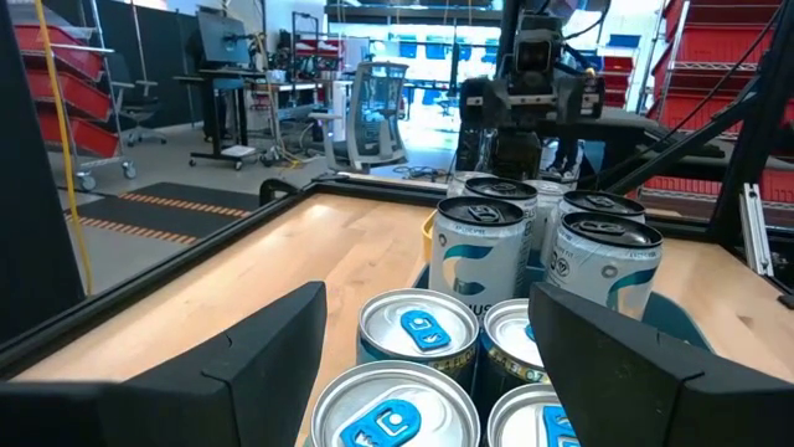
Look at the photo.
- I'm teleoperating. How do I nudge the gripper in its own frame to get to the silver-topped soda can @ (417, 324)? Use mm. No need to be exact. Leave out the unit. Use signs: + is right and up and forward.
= [-3, -40, 48]
